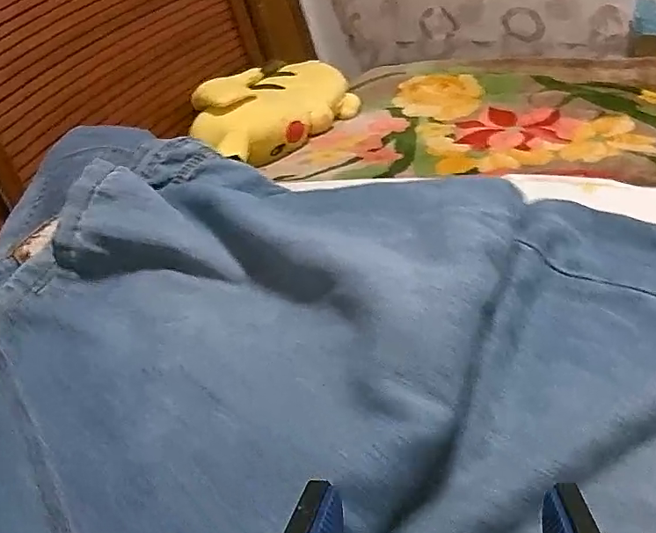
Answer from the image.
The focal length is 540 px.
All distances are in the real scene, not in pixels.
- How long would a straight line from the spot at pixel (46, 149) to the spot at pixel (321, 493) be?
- ~95.5 cm
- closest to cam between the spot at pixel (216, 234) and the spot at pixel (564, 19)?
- The spot at pixel (216, 234)
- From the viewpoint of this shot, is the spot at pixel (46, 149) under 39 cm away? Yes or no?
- No
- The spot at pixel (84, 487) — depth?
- ~17.3 cm
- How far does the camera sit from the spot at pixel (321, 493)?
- ~11.0 cm
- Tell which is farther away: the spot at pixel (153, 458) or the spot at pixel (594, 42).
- The spot at pixel (594, 42)
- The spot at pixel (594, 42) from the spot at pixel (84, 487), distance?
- ~198.8 cm
